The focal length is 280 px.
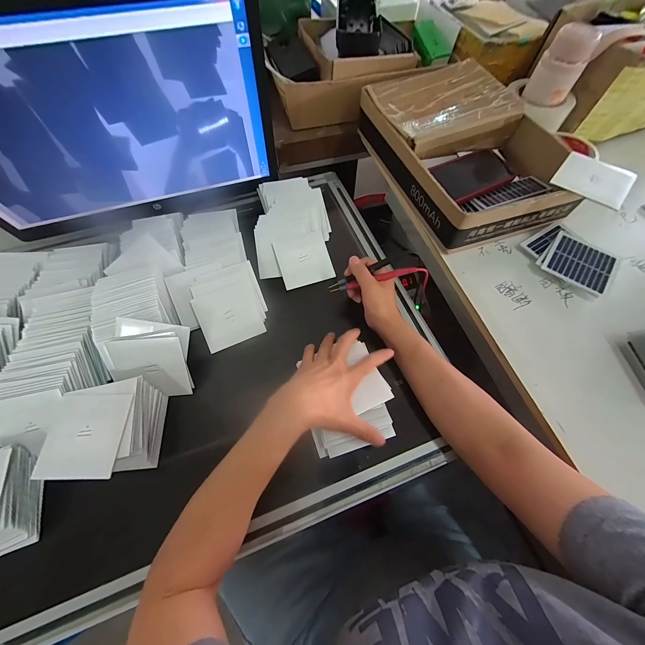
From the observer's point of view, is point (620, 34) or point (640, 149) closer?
point (620, 34)

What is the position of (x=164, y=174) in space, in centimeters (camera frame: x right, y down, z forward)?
(-27.6, -25.8, 48.3)

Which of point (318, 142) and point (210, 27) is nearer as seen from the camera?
point (210, 27)

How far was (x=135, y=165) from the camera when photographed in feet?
1.48

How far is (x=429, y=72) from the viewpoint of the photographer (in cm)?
53.3

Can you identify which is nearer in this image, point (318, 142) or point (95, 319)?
point (95, 319)

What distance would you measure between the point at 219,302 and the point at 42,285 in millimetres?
283

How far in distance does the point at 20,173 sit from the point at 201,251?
0.27 meters

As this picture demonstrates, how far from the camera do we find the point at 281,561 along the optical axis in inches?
17.37

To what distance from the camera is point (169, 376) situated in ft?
1.26

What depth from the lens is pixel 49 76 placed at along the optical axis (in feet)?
1.08

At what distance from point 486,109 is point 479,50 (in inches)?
6.82

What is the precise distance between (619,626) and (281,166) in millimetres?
755

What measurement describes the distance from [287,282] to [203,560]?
36.6 cm

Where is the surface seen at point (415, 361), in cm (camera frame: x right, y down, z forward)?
(12.4, 5.2, 36.9)

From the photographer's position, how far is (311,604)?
1.334 ft

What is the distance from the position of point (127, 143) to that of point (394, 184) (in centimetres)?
43.4

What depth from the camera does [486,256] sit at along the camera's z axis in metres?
0.43

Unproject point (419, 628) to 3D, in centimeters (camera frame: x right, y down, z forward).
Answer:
(7.4, 23.3, 21.1)

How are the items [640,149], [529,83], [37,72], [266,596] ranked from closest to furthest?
1. [37,72]
2. [266,596]
3. [529,83]
4. [640,149]

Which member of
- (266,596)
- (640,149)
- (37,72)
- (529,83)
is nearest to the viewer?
(37,72)

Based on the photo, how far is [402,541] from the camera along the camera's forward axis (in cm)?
43.5

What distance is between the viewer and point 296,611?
0.41 metres
